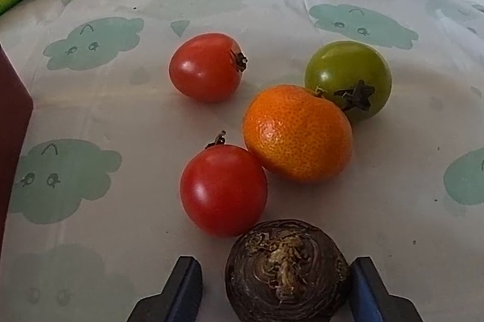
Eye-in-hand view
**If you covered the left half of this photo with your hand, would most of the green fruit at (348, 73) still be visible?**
Yes.

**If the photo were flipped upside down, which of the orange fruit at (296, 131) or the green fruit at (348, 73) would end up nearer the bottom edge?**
The green fruit.

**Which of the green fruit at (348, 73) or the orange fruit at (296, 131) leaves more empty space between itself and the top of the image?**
The orange fruit.

